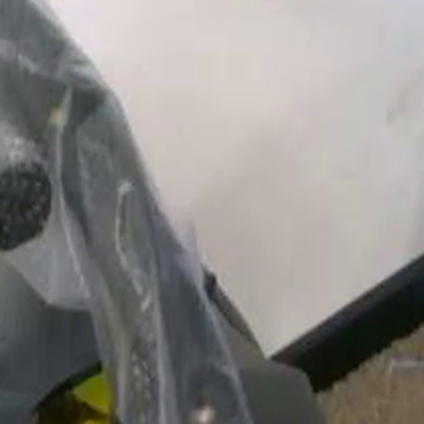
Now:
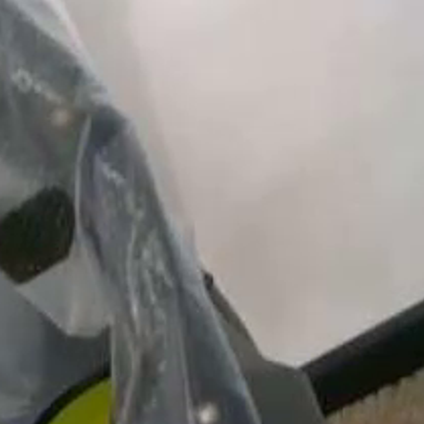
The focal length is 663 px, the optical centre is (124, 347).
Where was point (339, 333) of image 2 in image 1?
[269, 343]
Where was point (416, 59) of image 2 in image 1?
[321, 68]
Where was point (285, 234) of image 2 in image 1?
[205, 251]
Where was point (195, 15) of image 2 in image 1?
[94, 42]
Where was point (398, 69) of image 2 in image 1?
[304, 80]
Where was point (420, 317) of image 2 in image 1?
[348, 320]
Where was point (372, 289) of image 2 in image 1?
[298, 297]
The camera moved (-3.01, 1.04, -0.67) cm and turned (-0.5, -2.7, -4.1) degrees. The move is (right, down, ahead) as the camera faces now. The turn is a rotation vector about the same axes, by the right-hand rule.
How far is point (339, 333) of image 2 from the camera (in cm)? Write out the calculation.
Match in image 1: (269, 343)
Lens distortion: small
With the camera's turn undone = (269, 343) rotated by (0.5, 2.7, 4.1) degrees = (302, 349)
Parallax in x = 302 - 339 = -37 px
Pixels from centre = 302 - 124 = 178 px
Depth = (focal length · move right - pixels from centre · move ahead) / parallax = (663 · (-3.01) - 178 · (-0.67)) / (-37) = (-1995.63 - (-119.26)) / (-37) = -1876.37 / (-37) = 50.7 cm
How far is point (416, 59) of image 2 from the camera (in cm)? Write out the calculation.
Match in image 1: (321, 68)
Lens distortion: small, but non-square pixels can throw off triangulation
Depth ≈ 39.4 cm
